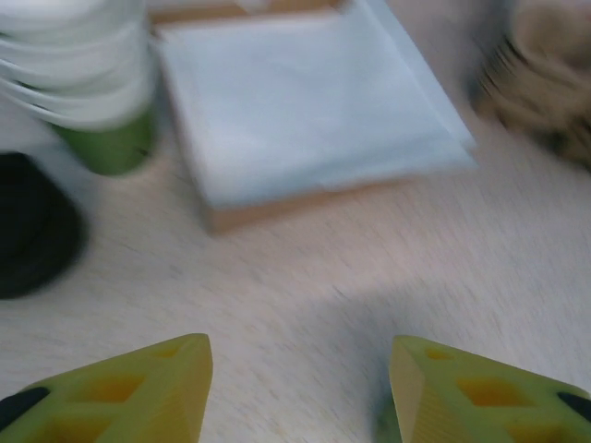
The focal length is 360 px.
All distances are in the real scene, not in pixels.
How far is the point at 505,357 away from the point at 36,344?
374 mm

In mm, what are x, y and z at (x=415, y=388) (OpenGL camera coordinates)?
(25, -35, -75)

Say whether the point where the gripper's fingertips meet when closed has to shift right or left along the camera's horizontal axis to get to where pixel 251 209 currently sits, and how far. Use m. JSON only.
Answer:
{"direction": "left", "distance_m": 0.035}

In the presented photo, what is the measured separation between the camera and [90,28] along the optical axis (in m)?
0.177

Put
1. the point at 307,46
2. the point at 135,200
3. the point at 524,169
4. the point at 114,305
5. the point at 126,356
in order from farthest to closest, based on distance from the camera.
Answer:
the point at 524,169, the point at 307,46, the point at 135,200, the point at 114,305, the point at 126,356

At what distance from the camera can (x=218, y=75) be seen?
332 millimetres

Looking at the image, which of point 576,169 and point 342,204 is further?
point 576,169

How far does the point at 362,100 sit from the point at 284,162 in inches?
3.98

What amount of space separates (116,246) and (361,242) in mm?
210

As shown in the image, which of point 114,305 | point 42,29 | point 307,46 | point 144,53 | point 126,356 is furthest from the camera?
point 307,46

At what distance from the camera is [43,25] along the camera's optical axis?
16.4 centimetres

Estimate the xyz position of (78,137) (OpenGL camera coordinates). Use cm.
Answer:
(-15.0, 5.8, -24.7)

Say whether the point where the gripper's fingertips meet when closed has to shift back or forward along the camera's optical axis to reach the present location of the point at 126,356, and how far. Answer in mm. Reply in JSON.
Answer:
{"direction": "back", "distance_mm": 17}

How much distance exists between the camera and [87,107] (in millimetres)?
216

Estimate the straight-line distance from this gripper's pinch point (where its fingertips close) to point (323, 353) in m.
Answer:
0.207

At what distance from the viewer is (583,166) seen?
417 mm

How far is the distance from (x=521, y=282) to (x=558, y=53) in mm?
249

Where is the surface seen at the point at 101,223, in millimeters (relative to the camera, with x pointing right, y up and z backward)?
(-162, -2, -298)

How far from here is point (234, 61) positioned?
343mm

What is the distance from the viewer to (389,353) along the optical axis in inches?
11.59

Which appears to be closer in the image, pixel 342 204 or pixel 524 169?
pixel 342 204

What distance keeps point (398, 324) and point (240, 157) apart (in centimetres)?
19.5

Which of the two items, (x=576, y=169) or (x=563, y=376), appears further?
(x=576, y=169)

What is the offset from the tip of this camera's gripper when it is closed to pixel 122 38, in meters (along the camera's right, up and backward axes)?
(-0.096, 0.134, -0.102)

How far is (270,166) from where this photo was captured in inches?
11.96

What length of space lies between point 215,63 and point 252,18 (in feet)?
0.237

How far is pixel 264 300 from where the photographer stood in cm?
29.5
